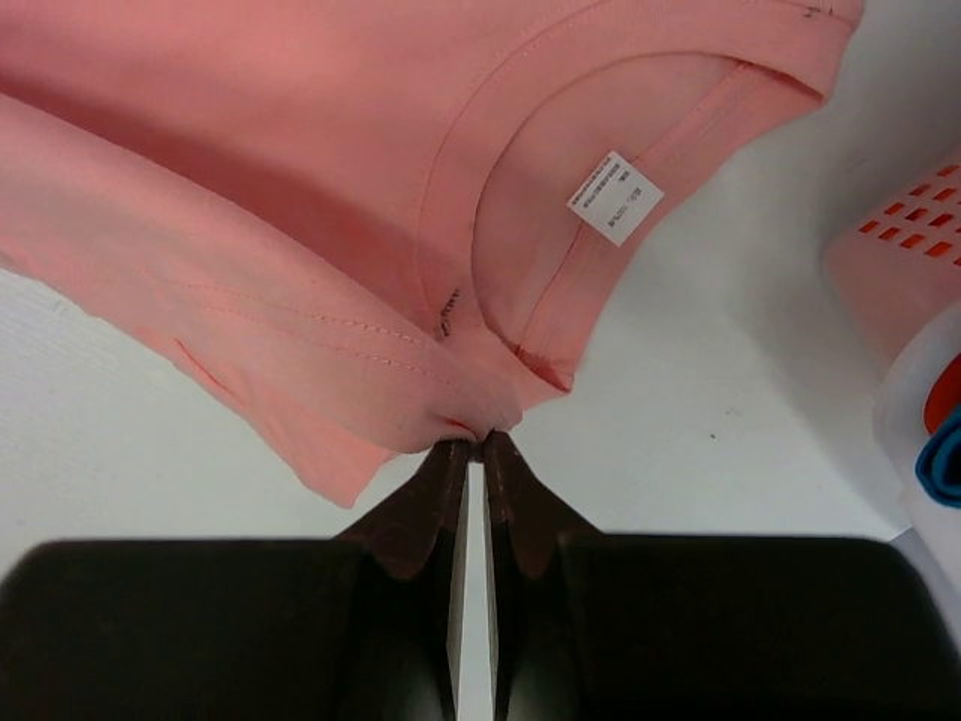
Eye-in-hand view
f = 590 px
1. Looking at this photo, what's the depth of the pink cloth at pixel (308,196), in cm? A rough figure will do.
22 centimeters
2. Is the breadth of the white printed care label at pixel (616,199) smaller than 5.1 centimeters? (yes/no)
yes
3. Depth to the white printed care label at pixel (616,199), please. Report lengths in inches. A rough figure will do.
8 inches
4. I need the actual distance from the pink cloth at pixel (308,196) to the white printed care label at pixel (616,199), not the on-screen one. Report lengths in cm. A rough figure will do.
11 centimeters
